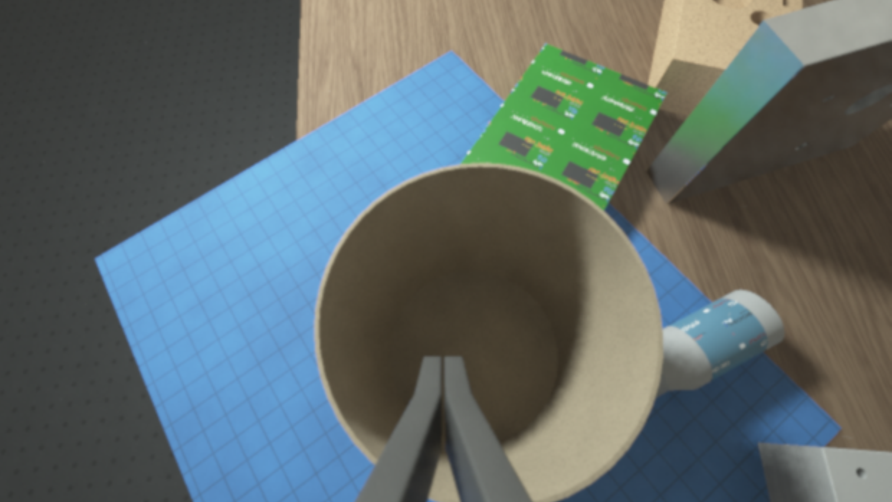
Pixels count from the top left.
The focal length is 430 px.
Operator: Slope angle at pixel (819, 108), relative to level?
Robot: About 90°
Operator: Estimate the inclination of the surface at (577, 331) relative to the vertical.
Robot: About 8°
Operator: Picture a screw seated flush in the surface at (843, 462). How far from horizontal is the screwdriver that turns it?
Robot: About 90°
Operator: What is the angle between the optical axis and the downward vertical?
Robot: About 21°
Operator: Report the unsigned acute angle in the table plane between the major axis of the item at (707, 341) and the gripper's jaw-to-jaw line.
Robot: About 26°
